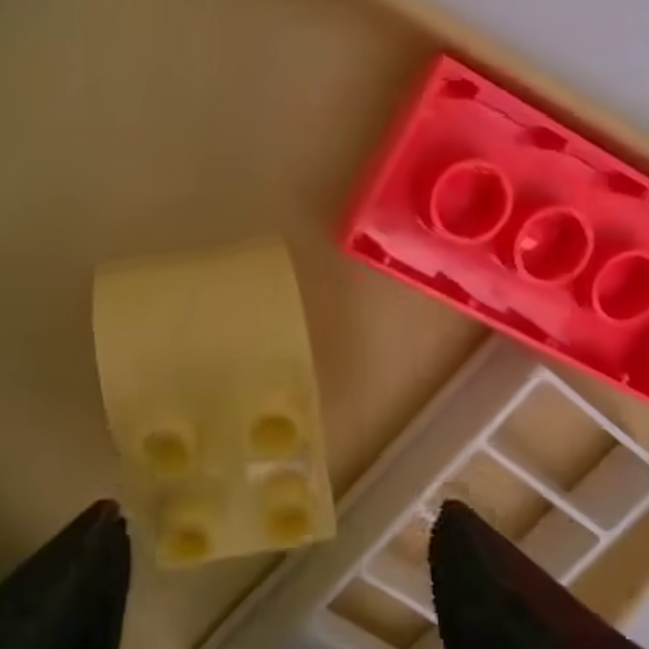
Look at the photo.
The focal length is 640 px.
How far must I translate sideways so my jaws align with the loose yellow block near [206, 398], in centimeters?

left by 1.1 centimeters

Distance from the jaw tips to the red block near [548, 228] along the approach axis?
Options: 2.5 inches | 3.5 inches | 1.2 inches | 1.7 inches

1.2 inches

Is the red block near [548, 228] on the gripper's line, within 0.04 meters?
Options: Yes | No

No

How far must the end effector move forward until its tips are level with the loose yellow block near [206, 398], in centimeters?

1.2 centimeters

